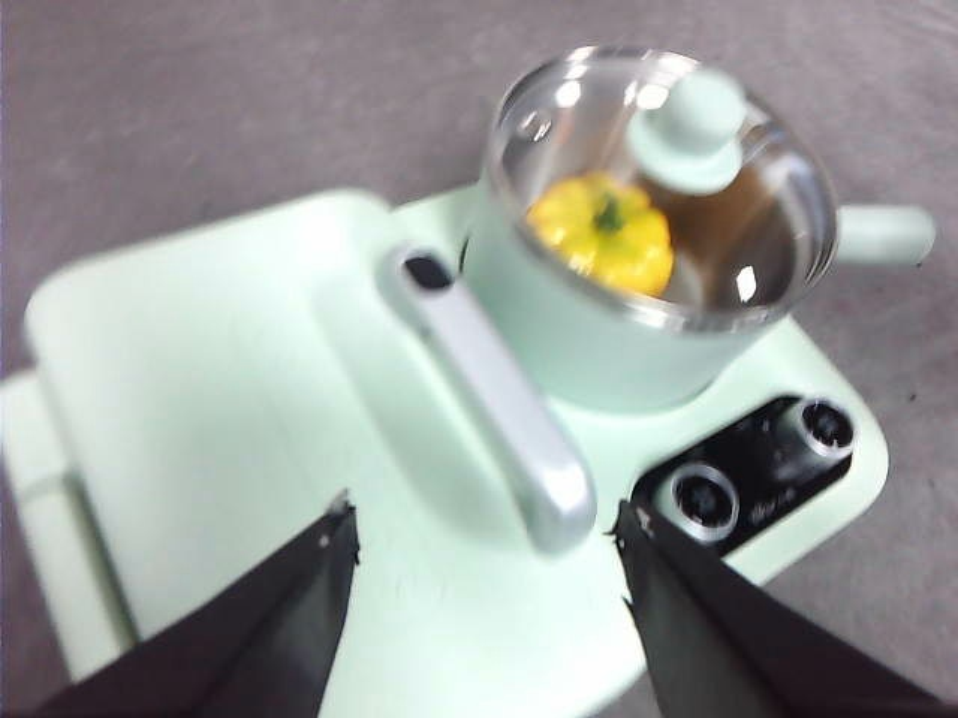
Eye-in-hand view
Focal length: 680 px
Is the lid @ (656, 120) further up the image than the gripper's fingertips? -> yes
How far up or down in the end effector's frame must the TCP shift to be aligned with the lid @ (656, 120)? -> 6.5 cm up
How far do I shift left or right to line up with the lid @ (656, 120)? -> 6.7 cm to the right
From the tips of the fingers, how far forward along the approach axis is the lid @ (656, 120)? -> approximately 19.2 cm
